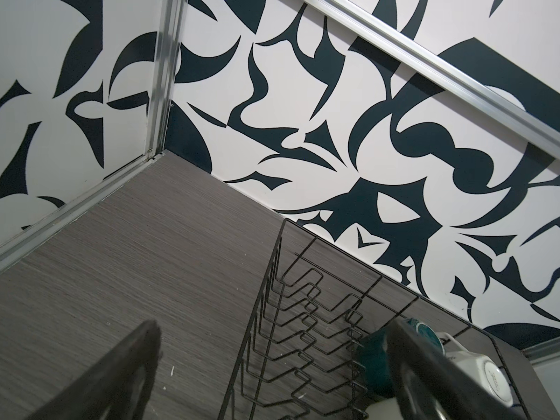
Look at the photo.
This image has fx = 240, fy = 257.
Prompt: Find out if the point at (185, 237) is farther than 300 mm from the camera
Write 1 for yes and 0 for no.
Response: 1

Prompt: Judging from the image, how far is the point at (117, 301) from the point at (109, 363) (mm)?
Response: 322 mm

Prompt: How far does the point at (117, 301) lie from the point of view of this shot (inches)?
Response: 12.8 in

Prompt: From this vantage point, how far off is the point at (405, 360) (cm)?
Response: 8.5 cm

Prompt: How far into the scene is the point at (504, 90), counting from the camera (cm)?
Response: 41.8 cm

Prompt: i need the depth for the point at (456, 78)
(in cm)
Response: 39.9 cm

